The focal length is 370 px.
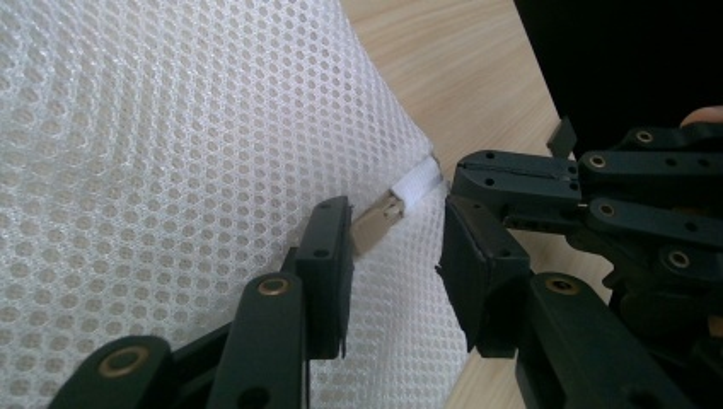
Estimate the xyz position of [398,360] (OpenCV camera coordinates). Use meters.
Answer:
(0.012, 0.052, 0.123)

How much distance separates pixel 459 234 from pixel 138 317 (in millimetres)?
73

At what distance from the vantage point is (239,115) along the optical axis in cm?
10.2

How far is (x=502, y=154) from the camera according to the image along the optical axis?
0.433ft

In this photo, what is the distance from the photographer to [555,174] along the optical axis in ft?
0.41

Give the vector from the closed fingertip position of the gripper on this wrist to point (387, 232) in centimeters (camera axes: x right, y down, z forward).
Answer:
(-0.1, 0.2, 1.6)

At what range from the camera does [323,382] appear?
0.338 ft

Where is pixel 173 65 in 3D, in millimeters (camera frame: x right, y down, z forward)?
(-47, -35, 92)

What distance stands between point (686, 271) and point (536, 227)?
0.135ft

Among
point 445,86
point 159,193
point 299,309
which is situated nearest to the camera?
point 299,309

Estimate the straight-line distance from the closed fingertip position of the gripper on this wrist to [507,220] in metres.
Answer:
0.04

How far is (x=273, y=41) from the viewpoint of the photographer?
11.2 cm

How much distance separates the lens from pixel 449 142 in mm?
166

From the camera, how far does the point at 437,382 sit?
5.21 inches

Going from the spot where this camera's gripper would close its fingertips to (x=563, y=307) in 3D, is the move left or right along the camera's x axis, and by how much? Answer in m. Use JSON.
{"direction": "right", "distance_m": 0.024}

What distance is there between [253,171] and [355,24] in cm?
7.5

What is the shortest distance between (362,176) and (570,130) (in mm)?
199

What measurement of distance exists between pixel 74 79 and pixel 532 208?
0.432ft

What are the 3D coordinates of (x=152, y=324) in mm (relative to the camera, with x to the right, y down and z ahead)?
(-46, 26, 81)

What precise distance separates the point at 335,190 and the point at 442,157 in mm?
69

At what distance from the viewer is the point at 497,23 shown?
0.717ft

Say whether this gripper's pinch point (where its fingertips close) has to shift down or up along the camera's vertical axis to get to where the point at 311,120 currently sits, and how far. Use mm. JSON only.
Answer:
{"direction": "up", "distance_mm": 34}

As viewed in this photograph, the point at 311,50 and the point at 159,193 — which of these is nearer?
the point at 159,193

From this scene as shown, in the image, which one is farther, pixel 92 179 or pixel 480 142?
pixel 480 142

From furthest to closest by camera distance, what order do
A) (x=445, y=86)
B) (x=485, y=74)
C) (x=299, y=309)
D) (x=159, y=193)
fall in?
(x=485, y=74) > (x=445, y=86) > (x=159, y=193) > (x=299, y=309)

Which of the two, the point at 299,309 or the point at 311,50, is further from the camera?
the point at 311,50

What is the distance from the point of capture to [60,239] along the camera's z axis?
0.07m
